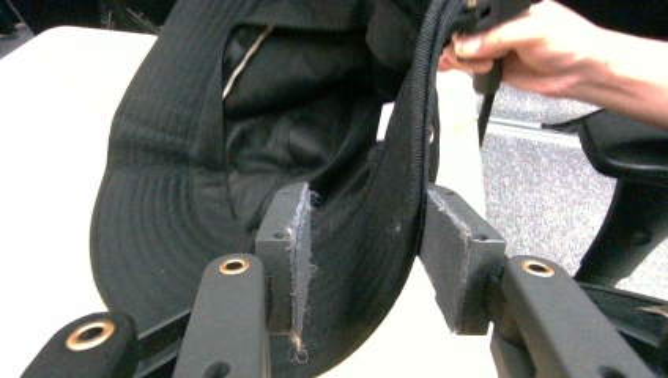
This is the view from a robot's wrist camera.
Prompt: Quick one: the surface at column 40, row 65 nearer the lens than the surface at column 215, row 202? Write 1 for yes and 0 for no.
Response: 0

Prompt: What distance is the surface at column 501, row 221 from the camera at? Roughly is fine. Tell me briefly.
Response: 114 centimetres, roughly.

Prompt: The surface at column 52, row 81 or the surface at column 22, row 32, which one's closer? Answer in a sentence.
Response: I'd say the surface at column 52, row 81.

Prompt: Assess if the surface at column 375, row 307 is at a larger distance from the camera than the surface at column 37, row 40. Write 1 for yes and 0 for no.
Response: 0

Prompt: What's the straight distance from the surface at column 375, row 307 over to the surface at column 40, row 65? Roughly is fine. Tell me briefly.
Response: About 53 centimetres apart.

